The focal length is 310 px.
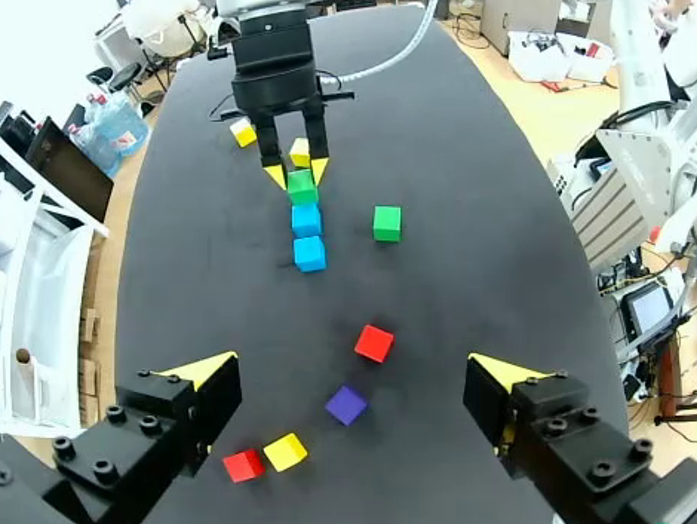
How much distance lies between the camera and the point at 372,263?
1.201ft

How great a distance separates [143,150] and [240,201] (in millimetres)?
1872

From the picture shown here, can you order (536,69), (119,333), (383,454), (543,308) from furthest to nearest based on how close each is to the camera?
1. (536,69)
2. (119,333)
3. (543,308)
4. (383,454)

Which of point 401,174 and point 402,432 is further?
point 401,174

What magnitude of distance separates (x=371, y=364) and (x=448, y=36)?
67.4 cm

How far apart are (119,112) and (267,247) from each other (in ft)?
6.405

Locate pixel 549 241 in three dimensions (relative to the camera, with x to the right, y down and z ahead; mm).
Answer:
(259, -24, 343)

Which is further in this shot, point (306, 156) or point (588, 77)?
point (588, 77)

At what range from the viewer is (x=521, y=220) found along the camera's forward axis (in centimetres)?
36.0

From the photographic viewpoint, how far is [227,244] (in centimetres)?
40.4

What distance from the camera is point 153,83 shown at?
206.0cm

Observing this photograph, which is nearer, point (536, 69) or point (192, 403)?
point (192, 403)

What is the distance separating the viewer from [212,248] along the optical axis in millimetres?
404

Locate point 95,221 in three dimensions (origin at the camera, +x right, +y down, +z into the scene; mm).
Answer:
(-1439, -203, 1336)

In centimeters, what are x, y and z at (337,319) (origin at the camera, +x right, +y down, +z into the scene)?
(-1.2, 6.5, 34.7)

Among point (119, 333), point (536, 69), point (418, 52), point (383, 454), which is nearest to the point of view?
point (383, 454)

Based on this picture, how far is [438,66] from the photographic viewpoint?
0.494 m

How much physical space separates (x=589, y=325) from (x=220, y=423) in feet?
1.302

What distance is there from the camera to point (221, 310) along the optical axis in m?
0.369

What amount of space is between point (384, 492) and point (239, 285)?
299mm

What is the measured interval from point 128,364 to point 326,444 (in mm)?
303

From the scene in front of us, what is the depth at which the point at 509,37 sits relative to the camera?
1.416 m

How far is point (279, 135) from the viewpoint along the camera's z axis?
1.542ft
